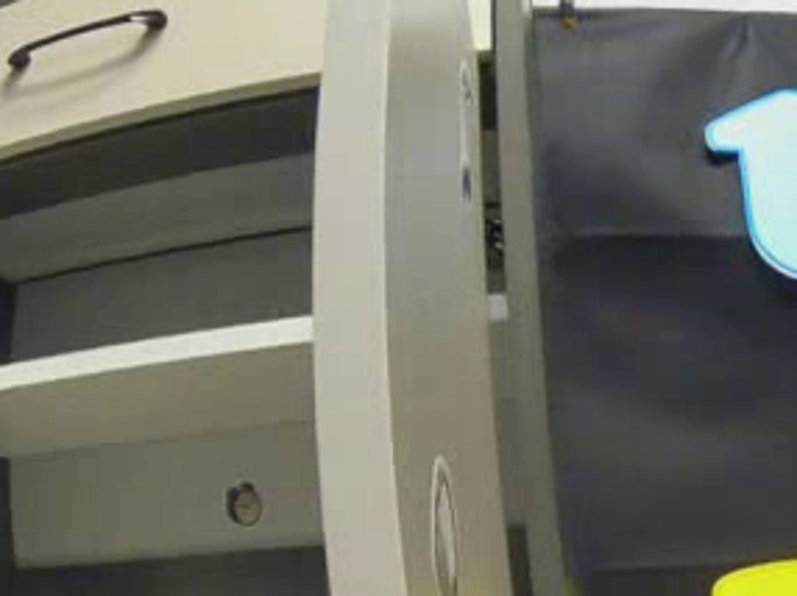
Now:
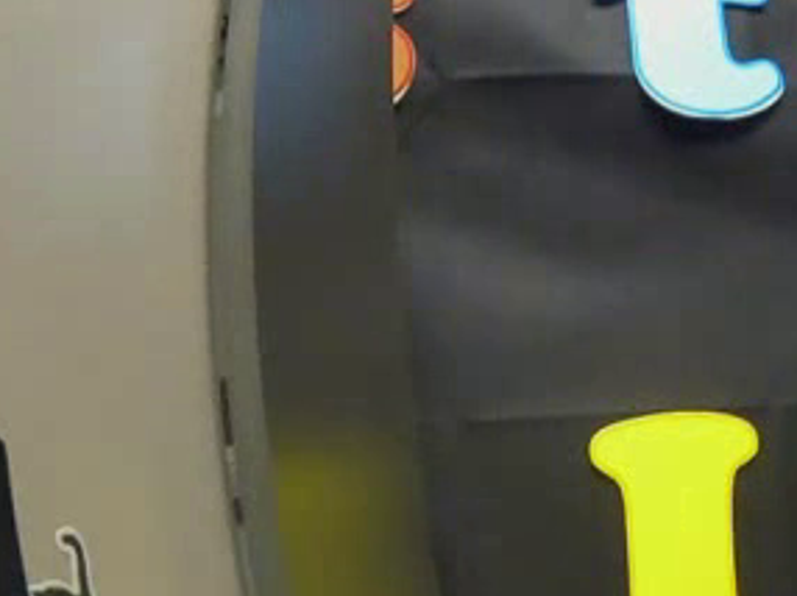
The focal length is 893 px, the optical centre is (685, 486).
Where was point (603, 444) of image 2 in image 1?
[724, 590]
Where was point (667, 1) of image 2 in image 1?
[775, 161]
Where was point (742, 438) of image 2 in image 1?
out of view
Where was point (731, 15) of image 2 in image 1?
out of view
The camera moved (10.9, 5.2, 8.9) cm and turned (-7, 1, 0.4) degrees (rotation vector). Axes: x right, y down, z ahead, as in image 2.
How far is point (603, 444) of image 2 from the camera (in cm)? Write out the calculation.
Same point in image 1: (724, 590)
Lens distortion: too large to triangulate
Depth ≈ 90.9 cm
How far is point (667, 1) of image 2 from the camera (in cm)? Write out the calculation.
Same point in image 1: (775, 161)
Lens distortion: too large to triangulate
Depth ≈ 89.0 cm
